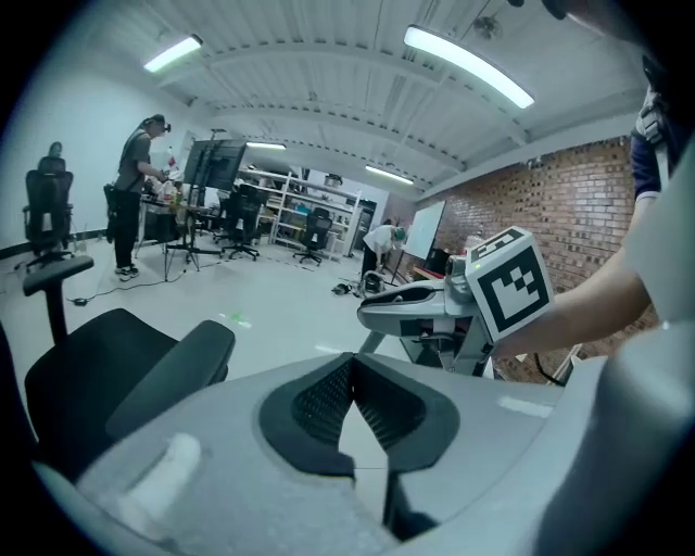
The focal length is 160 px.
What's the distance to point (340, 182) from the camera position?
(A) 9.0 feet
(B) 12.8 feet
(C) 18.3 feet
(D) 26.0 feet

(B) 12.8 feet

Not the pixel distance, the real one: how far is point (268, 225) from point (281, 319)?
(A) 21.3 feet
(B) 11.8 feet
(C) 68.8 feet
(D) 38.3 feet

(B) 11.8 feet

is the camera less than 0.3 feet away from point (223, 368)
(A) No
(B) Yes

(A) No

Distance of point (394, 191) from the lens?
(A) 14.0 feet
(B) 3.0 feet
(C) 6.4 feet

(A) 14.0 feet

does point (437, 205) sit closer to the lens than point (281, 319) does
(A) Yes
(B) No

(B) No

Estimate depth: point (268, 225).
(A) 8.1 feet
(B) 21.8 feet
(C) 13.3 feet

(C) 13.3 feet

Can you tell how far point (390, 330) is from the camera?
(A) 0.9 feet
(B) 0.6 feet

(B) 0.6 feet

